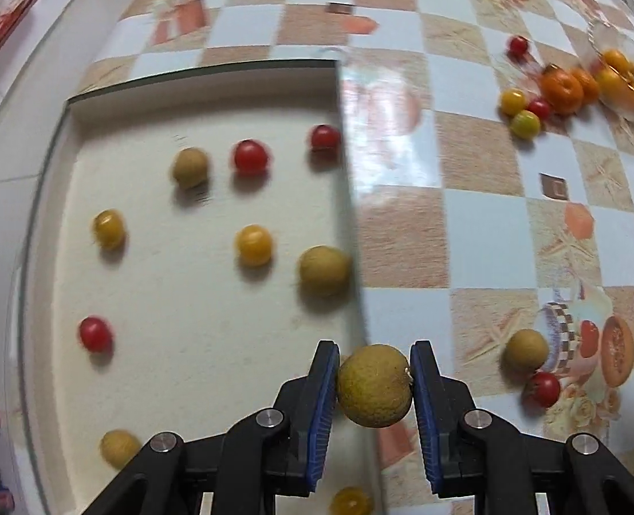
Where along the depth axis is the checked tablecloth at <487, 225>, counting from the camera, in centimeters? 20.8 cm
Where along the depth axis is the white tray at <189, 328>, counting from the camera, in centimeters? 18.8 cm
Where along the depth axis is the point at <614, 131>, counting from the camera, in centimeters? 23.5 cm
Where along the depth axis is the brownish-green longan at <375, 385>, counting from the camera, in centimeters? 10.2 cm
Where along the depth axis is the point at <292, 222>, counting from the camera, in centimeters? 20.6 cm
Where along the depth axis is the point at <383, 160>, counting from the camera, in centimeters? 22.2 cm
